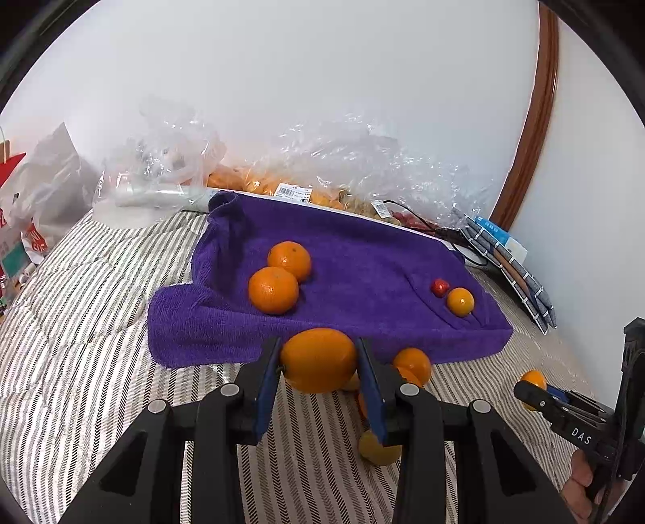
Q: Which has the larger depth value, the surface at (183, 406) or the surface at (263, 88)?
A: The surface at (263, 88).
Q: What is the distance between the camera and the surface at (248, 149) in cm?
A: 39.5 cm.
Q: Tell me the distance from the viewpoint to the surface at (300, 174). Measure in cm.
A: 40.6 cm.
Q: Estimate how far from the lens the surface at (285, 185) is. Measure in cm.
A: 38.4 cm.
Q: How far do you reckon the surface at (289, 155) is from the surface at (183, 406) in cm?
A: 42.8 cm.
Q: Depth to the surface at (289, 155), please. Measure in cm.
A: 40.5 cm.
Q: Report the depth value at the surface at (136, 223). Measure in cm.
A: 24.7 cm.
